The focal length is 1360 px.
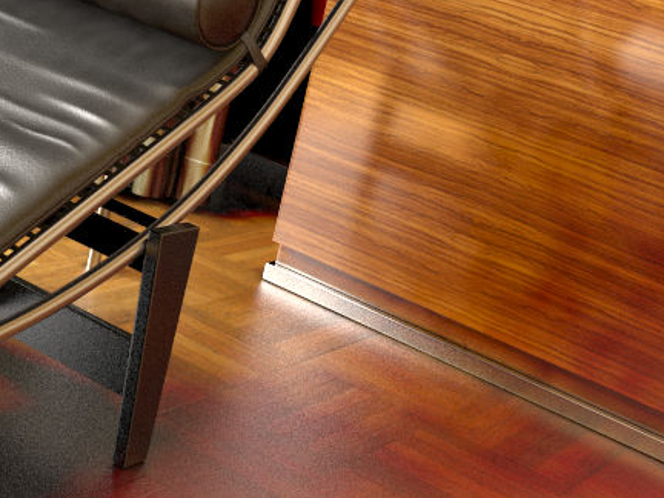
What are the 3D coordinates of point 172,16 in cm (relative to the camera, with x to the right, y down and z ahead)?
(-20, -30, 175)

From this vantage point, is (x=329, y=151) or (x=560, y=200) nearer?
(x=560, y=200)

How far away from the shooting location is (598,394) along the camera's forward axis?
2.34 meters

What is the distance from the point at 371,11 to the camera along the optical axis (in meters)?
2.47

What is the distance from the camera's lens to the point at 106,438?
1957 millimetres

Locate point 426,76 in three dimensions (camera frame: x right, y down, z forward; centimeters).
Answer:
(17, -31, 242)

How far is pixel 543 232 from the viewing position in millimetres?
2328

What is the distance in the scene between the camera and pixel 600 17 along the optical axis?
7.26 feet

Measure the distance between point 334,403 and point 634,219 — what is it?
0.58 m

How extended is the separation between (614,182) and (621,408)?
393 mm

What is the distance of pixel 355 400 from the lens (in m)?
2.25

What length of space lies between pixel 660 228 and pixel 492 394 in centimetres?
43

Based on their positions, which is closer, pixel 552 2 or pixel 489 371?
pixel 552 2

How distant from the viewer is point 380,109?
2.48 m

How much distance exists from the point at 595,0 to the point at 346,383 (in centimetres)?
76

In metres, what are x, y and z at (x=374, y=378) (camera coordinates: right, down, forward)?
(0.07, 0.22, 2.35)

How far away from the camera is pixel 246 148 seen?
74.2 inches

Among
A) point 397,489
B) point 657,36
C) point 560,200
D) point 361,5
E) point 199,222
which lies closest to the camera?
point 397,489

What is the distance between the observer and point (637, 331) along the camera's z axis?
2255 millimetres

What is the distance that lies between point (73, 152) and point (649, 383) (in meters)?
1.08

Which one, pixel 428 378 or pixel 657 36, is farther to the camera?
pixel 428 378

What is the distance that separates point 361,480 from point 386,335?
0.59 meters

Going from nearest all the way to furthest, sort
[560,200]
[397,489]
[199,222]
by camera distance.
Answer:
[397,489] → [560,200] → [199,222]
